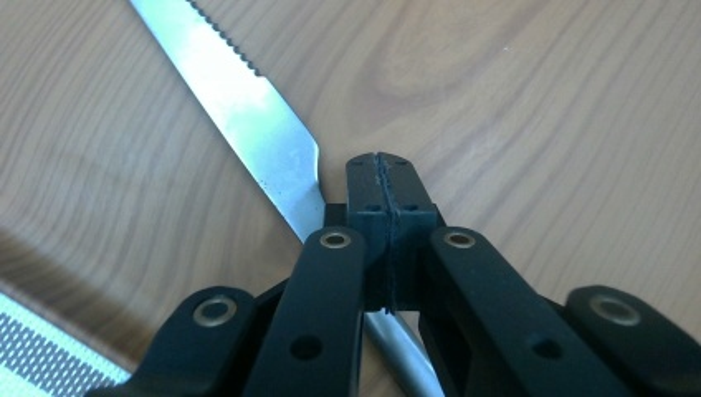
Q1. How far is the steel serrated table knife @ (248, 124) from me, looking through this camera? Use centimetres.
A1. about 10.8 cm

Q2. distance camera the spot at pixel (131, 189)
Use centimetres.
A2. about 10.4 cm

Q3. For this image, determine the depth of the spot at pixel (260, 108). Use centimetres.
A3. about 10.9 cm

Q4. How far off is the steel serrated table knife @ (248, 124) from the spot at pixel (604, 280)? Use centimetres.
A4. about 12.7 cm

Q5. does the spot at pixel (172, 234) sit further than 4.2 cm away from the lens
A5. yep

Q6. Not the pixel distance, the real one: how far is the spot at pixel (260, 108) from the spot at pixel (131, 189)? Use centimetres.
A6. about 4.5 cm

